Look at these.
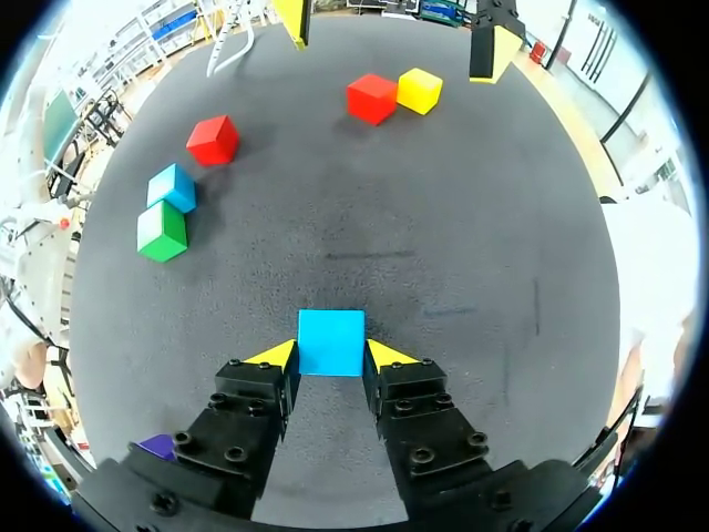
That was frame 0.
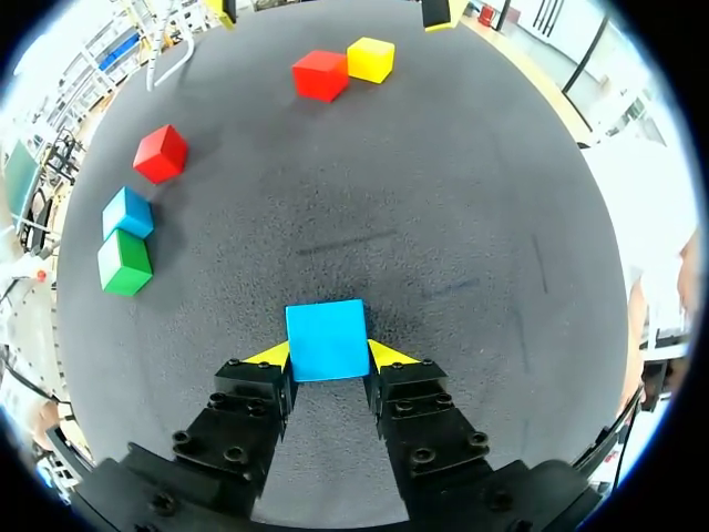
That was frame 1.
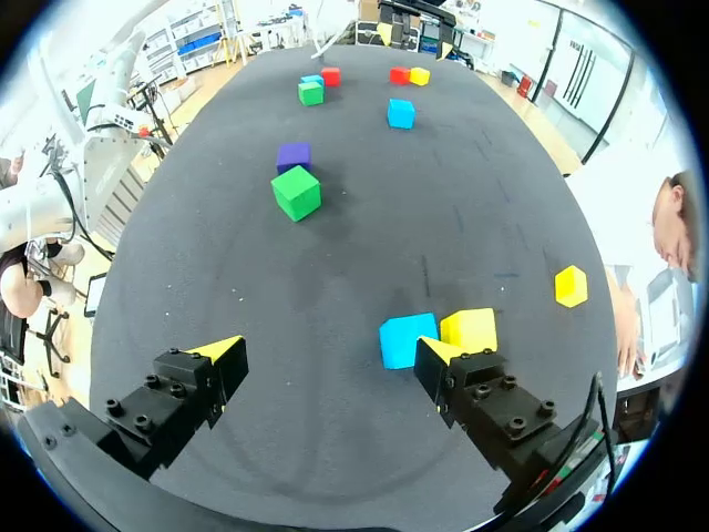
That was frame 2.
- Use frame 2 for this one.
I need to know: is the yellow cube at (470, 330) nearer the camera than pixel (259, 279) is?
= yes
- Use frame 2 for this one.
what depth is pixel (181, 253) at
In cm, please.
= 18.3
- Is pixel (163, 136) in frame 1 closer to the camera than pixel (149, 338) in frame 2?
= yes
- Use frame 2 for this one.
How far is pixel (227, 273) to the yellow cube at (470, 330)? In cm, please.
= 18.3
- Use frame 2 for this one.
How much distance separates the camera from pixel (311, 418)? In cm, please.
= 12.8
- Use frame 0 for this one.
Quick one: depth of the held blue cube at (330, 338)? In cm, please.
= 9.6
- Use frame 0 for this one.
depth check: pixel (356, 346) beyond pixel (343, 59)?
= no
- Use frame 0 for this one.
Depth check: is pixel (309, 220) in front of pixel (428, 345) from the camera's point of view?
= no
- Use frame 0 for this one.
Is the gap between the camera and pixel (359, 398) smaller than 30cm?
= yes
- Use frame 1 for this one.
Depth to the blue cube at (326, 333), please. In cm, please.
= 8.5
